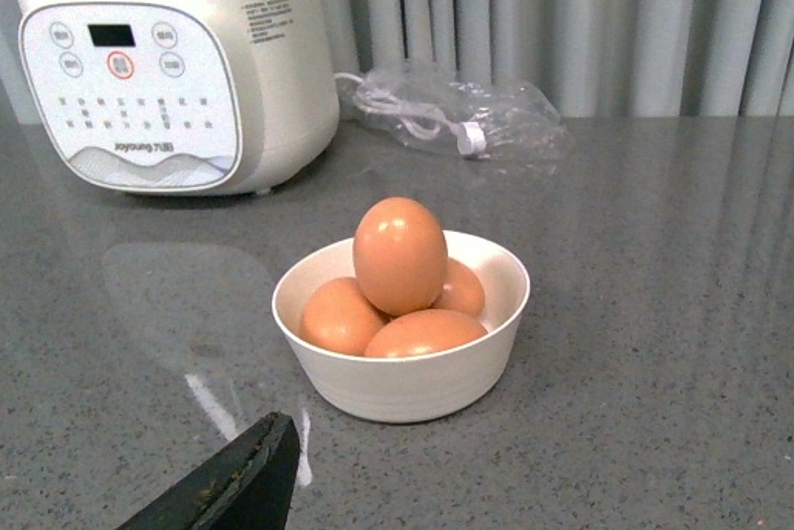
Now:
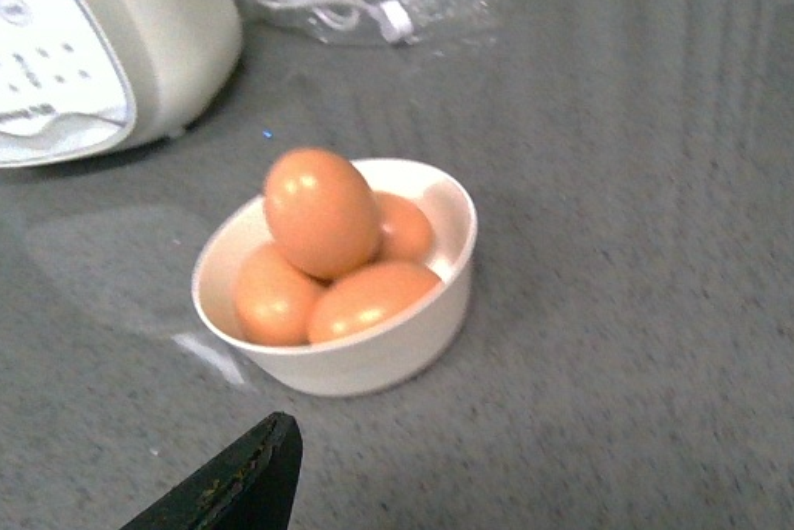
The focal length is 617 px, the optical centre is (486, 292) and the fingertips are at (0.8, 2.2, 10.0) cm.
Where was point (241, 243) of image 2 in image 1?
[322, 270]
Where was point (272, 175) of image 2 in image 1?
[366, 214]
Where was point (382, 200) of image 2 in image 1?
[447, 262]
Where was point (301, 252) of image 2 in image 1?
[375, 284]
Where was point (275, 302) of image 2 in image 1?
[340, 322]
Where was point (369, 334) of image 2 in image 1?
[421, 358]
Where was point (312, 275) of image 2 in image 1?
[377, 308]
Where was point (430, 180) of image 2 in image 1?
[491, 253]
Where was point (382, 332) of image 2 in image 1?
[428, 361]
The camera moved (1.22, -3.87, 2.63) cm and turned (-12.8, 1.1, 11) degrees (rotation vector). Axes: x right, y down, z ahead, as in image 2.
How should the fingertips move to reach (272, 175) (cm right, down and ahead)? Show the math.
In image 1: (366, 214)
Lens distortion: small
Corrected for the turn = (366, 214) rotated by (12.8, -1.1, -11) degrees = (320, 95)
Parallax in y = 95 - 175 = -80 px
Pixels from centre = 95 - 292 = -197 px
Depth = (focal length * move down - pixels from centre * move ahead) / parallax = (617 * (-3.87) - (-197) * 2.63) / (-80) = (-2387.79 - (-518.11)) / (-80) = -1869.68 / (-80) = 23.4 cm
Right of the camera = (x - centre x) * depth / focal length = (272 - 486) * 23.4 / 617 = -8.1 cm
Down from the camera = (y - centre y) * depth / focal length = (175 - 292) * 23.4 / 617 = -4.4 cm
Offset = (right, down, depth) - fingertips = (-8.1, -4.4, 23.4) - (0.8, 2.2, 10.0) = (-8.9, -6.6, 13.4) cm
Is that point where the fingertips would close? no
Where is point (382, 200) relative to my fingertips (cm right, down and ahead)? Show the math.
In image 1: (447, 262)
Lens distortion: small
Corrected for the turn = (447, 262) rotated by (12.8, -1.1, -11) degrees = (415, 130)
Parallax in y = 130 - 200 = -70 px
Pixels from centre = 130 - 292 = -162 px
Depth = (focal length * move down - pixels from centre * move ahead) / parallax = (617 * (-3.87) - (-162) * 2.63) / (-70) = (-2387.79 - (-426.06)) / (-70) = -1961.73 / (-70) = 28.0 cm
Right of the camera = (x - centre x) * depth / focal length = (382 - 486) * 28.0 / 617 = -4.7 cm
Down from the camera = (y - centre y) * depth / focal length = (200 - 292) * 28.0 / 617 = -4.2 cm
Offset = (right, down, depth) - fingertips = (-4.7, -4.2, 28.0) - (0.8, 2.2, 10.0) = (-5.5, -6.4, 18.0) cm
Is that point where the fingertips would close? no
